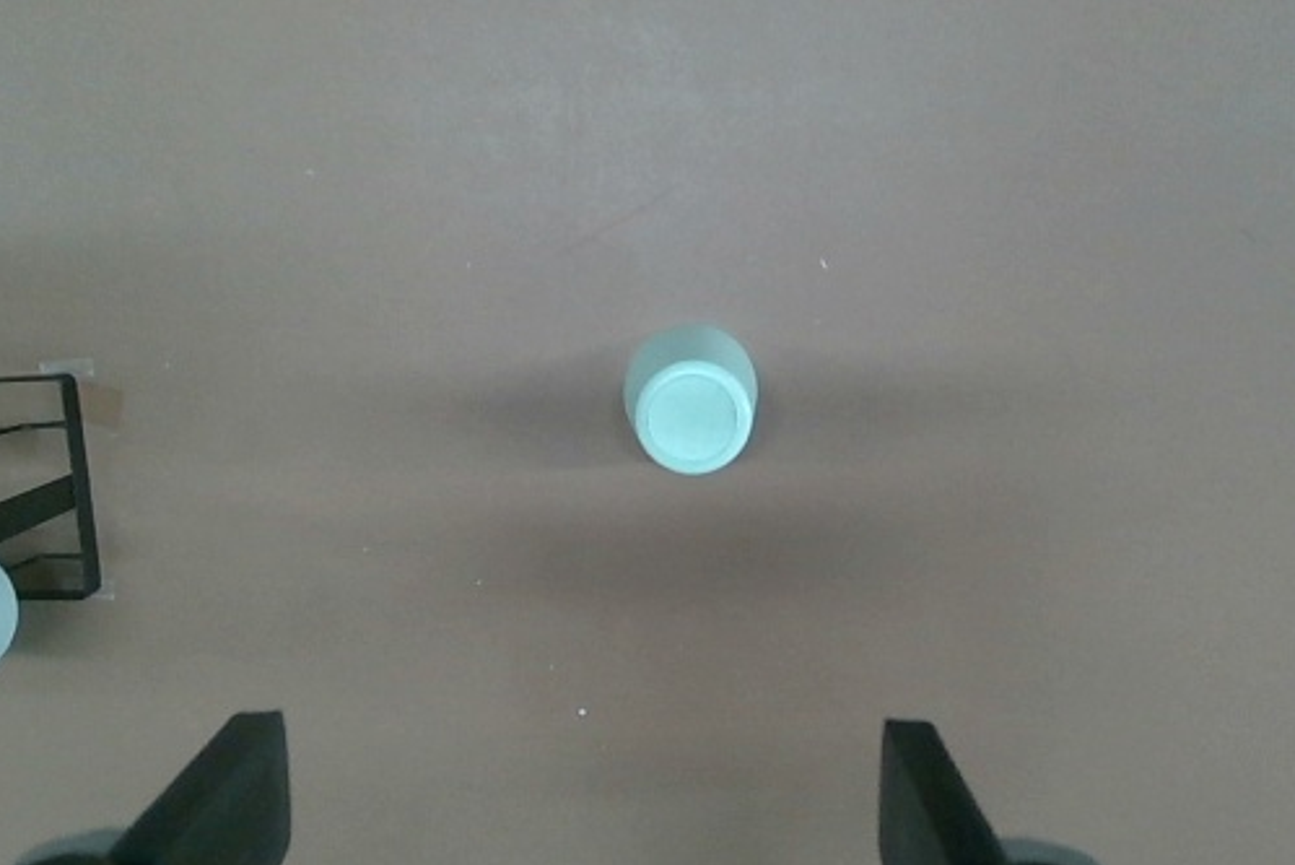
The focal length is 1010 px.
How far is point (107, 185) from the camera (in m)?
0.56
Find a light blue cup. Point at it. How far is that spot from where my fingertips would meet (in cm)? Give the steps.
Where the fingertips would meet: at (594, 741), depth ≈ 16.4 cm
Light blue cup: at (691, 383), depth ≈ 48.3 cm
Ahead = object depth - fingertip depth = 48.3 - 16.4 = 31.9 cm
Right of the fingertips ≈ 2.6 cm
Down from the fingertips ≈ -5.6 cm
Distance = √(ahead² + right² + down²) = √(31.9² + 2.6² + (-5.6)²) = 32.5 cm
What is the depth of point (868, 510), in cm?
58.1
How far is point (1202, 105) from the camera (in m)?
0.54
